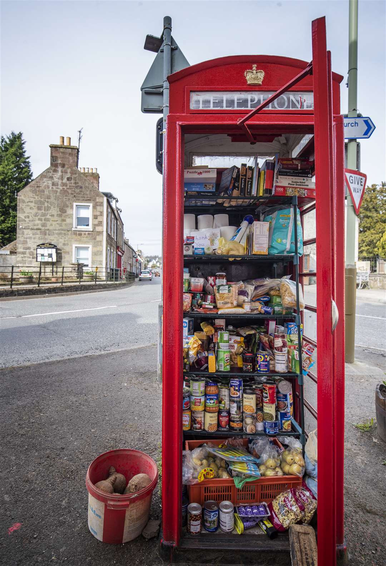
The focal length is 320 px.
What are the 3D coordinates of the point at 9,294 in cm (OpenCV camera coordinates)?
(-832, 54, 1430)

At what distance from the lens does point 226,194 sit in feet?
8.73

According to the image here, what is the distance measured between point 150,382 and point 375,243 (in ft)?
141

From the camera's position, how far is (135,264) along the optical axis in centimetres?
6850

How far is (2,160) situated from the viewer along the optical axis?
1248 inches

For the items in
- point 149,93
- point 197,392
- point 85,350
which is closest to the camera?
point 197,392

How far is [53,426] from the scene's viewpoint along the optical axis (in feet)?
12.0

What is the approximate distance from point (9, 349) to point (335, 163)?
696 centimetres

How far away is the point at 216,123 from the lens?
6.50ft

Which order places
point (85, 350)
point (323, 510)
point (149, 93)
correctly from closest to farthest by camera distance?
point (323, 510) → point (149, 93) → point (85, 350)

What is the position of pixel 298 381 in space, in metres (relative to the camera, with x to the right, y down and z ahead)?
(0.85, 0.79, 2.52)

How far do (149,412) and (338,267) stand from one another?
10.2 ft

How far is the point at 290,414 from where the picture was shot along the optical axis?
8.37ft

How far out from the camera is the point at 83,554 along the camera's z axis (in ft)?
6.70

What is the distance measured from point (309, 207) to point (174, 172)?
147 centimetres

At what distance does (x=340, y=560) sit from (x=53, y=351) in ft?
19.7

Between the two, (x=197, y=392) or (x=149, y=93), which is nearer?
(x=197, y=392)

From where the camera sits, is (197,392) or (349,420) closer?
(197,392)

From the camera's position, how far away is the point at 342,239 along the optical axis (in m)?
1.98

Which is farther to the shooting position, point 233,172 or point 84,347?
point 84,347

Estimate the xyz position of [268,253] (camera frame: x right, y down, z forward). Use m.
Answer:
(0.62, -0.24, 2.62)

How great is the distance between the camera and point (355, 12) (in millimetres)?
5422

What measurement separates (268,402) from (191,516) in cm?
94
